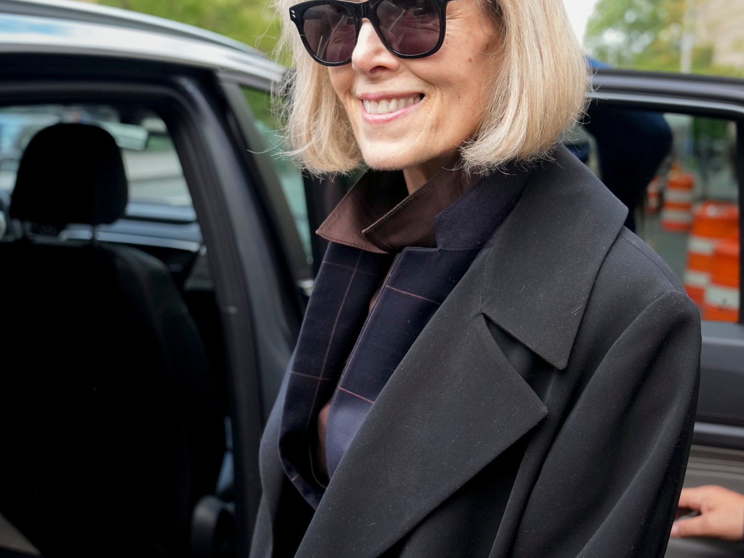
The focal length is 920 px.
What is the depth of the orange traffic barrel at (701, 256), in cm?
260.0
